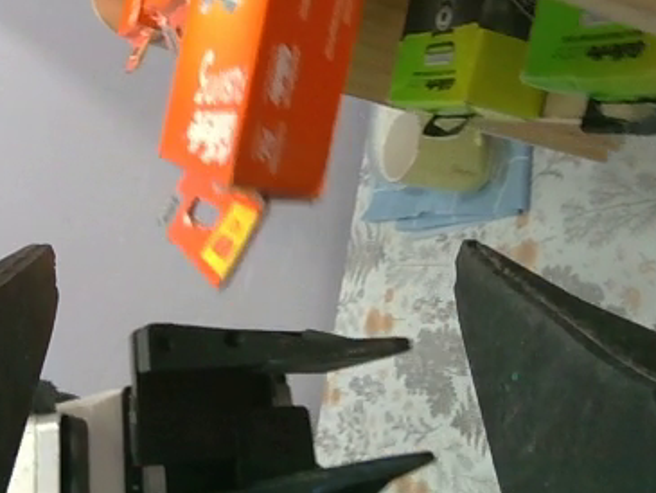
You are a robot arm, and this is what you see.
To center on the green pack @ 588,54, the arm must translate right.
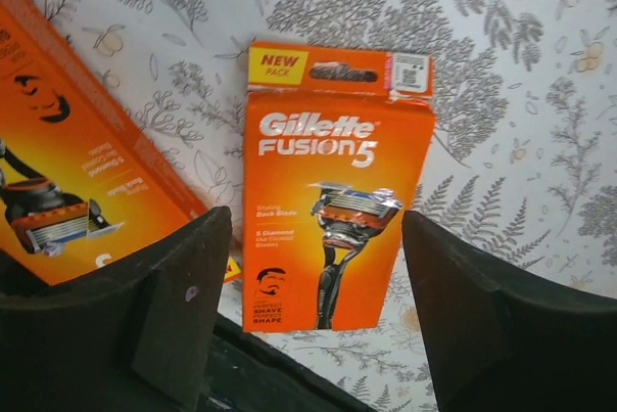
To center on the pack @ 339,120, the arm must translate right.
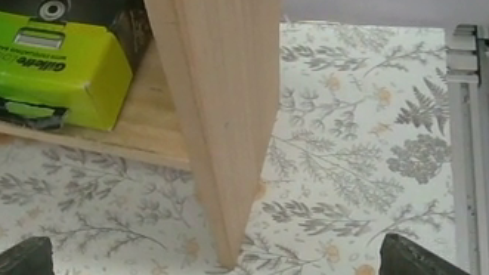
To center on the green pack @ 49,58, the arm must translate left.
